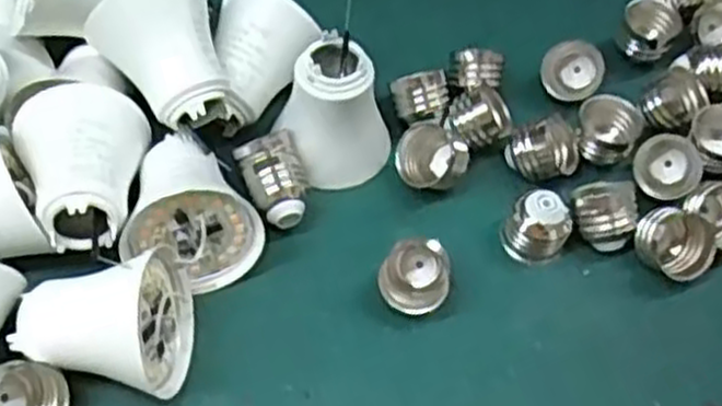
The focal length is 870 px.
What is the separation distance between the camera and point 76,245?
31.8cm

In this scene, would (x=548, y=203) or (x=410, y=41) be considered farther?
(x=410, y=41)

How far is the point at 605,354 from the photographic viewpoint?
340 millimetres

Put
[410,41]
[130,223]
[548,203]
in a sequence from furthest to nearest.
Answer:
[410,41]
[548,203]
[130,223]

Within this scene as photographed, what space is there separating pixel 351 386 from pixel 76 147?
135 millimetres

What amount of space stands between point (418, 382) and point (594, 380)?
6.7 cm

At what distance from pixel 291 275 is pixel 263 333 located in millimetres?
28

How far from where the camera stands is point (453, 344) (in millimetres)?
339

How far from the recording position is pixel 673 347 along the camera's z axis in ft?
1.130

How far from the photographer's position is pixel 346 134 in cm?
36.3

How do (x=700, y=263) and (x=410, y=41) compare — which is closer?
(x=700, y=263)

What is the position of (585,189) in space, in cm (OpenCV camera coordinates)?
(9.4, -0.5, 36.9)

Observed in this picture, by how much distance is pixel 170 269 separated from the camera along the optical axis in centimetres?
32.4

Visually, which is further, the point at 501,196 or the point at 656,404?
the point at 501,196

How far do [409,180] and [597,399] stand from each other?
4.59 inches

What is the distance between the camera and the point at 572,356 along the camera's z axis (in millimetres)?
337

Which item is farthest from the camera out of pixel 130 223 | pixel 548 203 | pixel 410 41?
pixel 410 41

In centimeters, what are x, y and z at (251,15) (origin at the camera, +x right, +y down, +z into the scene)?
(-4.7, -8.0, 37.4)

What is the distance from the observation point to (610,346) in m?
0.341

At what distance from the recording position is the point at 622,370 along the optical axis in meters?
0.337

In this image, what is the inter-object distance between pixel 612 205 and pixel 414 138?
0.086 m

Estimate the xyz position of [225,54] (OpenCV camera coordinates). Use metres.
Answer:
(-0.057, -0.063, 0.370)

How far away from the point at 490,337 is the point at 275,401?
8.7 centimetres
